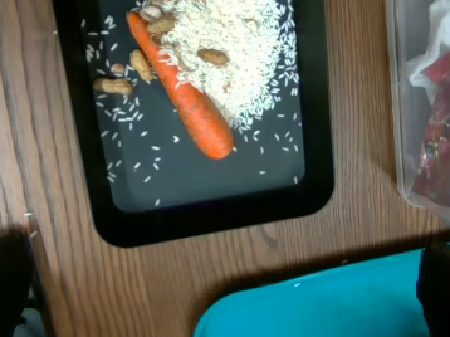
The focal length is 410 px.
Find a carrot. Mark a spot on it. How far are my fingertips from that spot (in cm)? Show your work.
Where the fingertips would meet: pixel (222, 257), depth ≈ 9.5 cm
Carrot: pixel (181, 92), depth ≈ 30.3 cm
Ahead = object depth − fingertip depth = 30.3 − 9.5 = 20.8 cm
Right of the fingertips ≈ -3.2 cm
Down from the fingertips ≈ -4.9 cm
Total distance = √(ahead² + right² + down²) = √(20.8² + (-3.2)² + (-4.9)²) = 21.6 cm
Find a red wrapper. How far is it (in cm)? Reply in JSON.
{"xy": [440, 131], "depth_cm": 32.1}
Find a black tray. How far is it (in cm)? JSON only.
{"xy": [317, 74], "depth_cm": 34.2}
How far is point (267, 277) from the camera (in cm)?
37.2
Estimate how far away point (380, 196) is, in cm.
37.7
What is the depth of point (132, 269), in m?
0.348
